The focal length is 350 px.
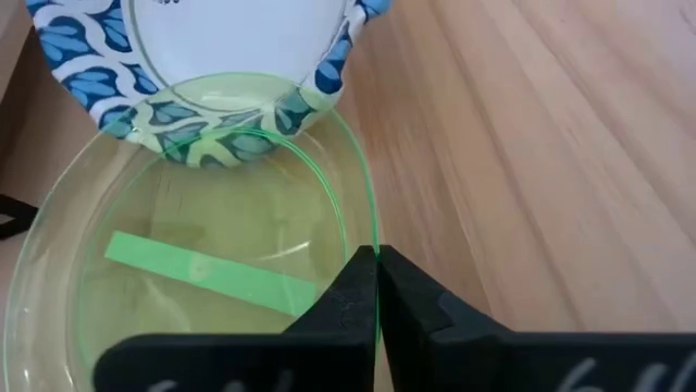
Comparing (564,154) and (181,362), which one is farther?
(564,154)

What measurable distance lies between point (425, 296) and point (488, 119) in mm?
101

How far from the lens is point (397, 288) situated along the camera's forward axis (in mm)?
78

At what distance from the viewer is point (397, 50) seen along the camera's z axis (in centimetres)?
18.1

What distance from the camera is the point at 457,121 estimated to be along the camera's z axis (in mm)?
150

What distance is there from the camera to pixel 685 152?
0.12 m

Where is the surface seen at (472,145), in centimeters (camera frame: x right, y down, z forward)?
(5.2, -2.1, 14.2)

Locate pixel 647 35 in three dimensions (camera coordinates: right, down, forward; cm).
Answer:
(12.4, -6.7, 14.3)

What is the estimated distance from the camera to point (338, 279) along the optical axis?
81 mm

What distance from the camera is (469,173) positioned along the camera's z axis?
137 millimetres

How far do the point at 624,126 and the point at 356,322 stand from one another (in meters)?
0.13

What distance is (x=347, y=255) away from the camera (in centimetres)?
12.7

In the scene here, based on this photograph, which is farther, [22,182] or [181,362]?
[22,182]

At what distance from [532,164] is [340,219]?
0.07m

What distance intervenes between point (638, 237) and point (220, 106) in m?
0.15

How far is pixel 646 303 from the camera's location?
0.10 metres

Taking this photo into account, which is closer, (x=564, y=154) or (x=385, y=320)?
(x=385, y=320)

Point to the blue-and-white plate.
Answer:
[219, 65]
